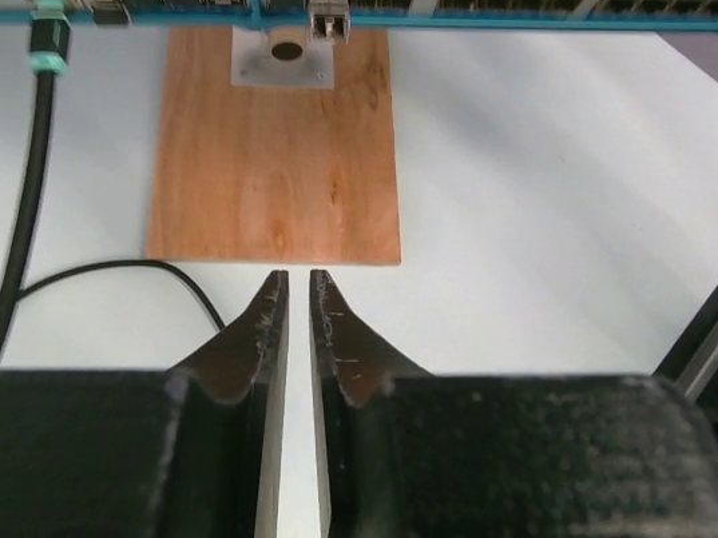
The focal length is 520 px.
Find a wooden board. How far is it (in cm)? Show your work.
Position in the image: (274, 174)
Endpoints: (160, 143), (393, 147)
Size in pixels = √((393 − 160)² + (147 − 143)²) = 233 px
Actual size ≈ 21.7 cm
Depth = focal length × actual size / size in pixels = 520 × 21.7 / 233 = 48.4 cm
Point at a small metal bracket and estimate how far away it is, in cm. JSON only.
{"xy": [256, 67], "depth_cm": 50.4}
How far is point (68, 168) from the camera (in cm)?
46.6
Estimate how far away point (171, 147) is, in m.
0.47
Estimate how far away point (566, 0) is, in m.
0.21
